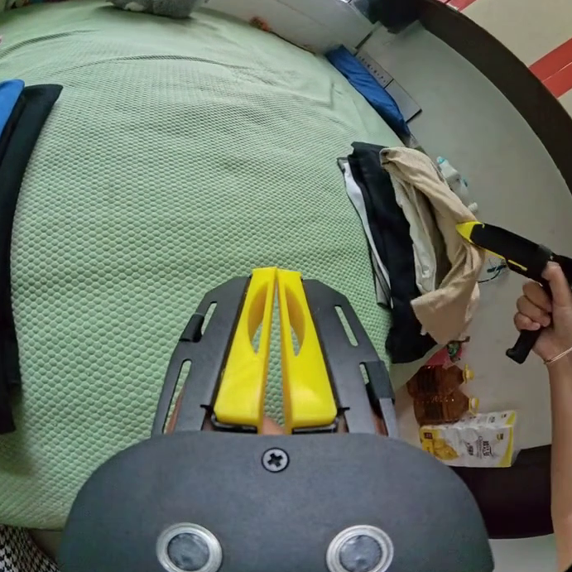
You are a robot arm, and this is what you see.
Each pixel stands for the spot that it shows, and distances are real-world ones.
Calculate the distance from point (103, 365) to point (264, 175). Reply in plain English.
Answer: Looks like 31.0 cm.
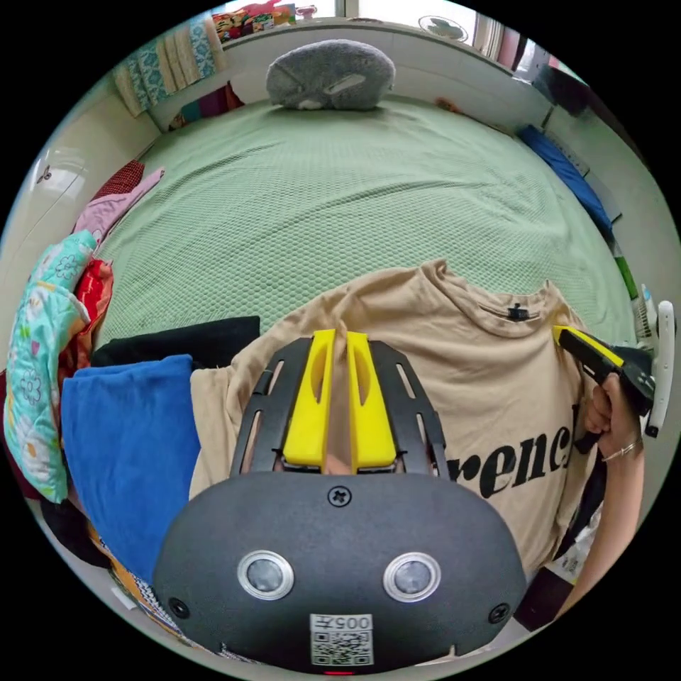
Calculate the distance from point (194, 219) to point (496, 482). Reply in plain English.
Answer: Looks like 57.5 cm.
